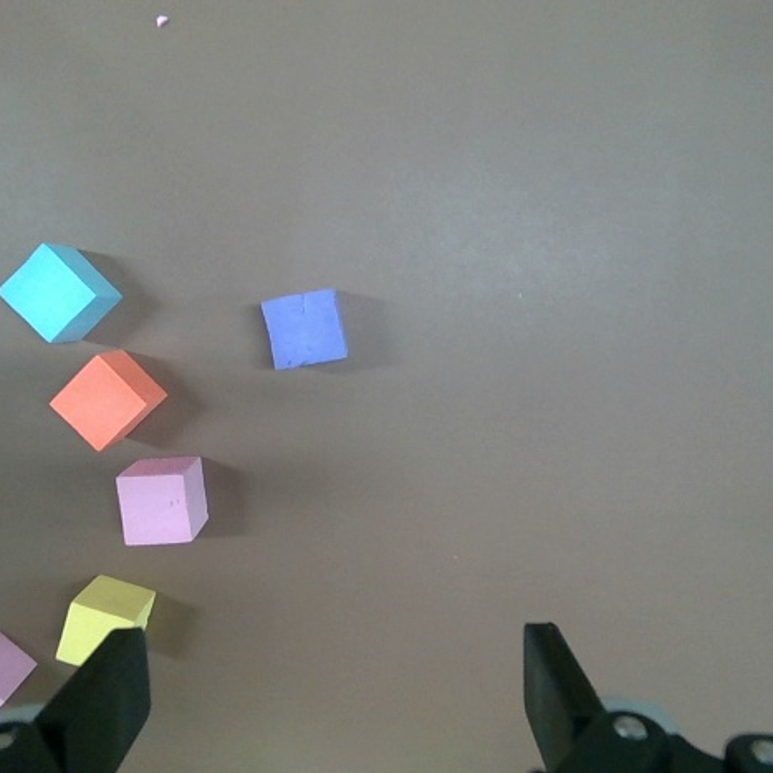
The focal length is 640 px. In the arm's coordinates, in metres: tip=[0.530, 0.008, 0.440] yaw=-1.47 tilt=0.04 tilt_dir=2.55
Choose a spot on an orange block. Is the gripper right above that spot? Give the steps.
Orange block: pixel (105, 401)
Where the gripper would land: (375, 395)
Gap right in the image ≈ -0.227 m
Gap up in the image ≈ 0.007 m
Image right, in the arm's axes = (cos(yaw), sin(yaw)) = (cos(-1.47), sin(-1.47)) = (0.101, -0.995)
Image up, in the arm's axes = (-sin(yaw), cos(yaw)) = (0.995, 0.101)
Move = gap right · image right + gap up · image up = -0.227 · (0.101, -0.995) + 0.007 · (0.995, 0.101) = (-0.016, 0.227) m
Goal = tip + move = (0.530, 0.008) + (-0.016, 0.227) = (0.514, 0.235) m
Distance to move = √((-0.016)² + 0.227²) = 0.228 m
Lined up (within 0.02 m)? 0.228 ≥ 0.02, so no
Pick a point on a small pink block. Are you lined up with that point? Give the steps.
Small pink block: pixel (161, 489)
Where the gripper would land: (375, 395)
Gap right in the image ≈ -0.185 m
Gap up in the image ≈ -0.071 m
Image right, in the arm's axes = (cos(yaw), sin(yaw)) = (cos(-1.47), sin(-1.47)) = (0.101, -0.995)
Image up, in the arm's axes = (-sin(yaw), cos(yaw)) = (0.995, 0.101)
Move = gap right · image right + gap up · image up = -0.185 · (0.101, -0.995) + (-0.071) · (0.995, 0.101) = (-0.089, 0.177) m
Goal = tip + move = (0.530, 0.008) + (-0.089, 0.177) = (0.441, 0.185) m
Distance to move = √((-0.089)² + 0.177²) = 0.198 m
Lined up (within 0.02 m)? 0.198 ≥ 0.02, so no
